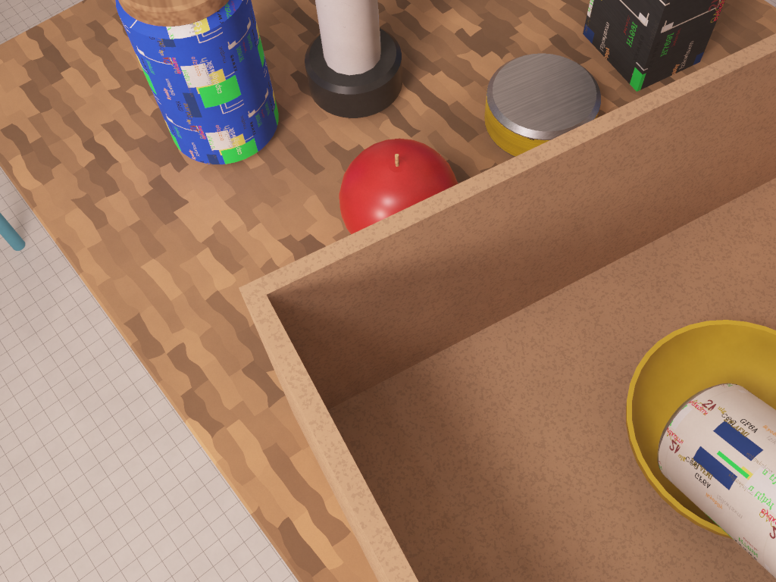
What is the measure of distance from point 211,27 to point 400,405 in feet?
0.879

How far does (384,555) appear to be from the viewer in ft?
1.007

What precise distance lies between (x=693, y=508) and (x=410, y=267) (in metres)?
0.219

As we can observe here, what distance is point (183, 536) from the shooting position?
1.412m

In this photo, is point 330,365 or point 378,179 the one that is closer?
point 330,365

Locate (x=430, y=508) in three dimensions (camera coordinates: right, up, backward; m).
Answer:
(0.025, -0.131, -0.480)

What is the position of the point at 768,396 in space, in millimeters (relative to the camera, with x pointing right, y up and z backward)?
(236, -66, -494)

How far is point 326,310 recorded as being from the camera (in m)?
0.405

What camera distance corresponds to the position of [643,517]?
47.2 centimetres

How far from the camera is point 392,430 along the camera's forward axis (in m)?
0.505

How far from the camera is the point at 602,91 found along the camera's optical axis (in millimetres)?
635

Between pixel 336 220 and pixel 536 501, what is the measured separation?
0.803 ft

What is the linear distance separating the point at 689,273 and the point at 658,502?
0.535ft

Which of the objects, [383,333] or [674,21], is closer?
[383,333]

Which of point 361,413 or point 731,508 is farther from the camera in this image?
point 361,413

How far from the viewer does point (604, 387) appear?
512 millimetres

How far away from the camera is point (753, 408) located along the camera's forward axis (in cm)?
41.1
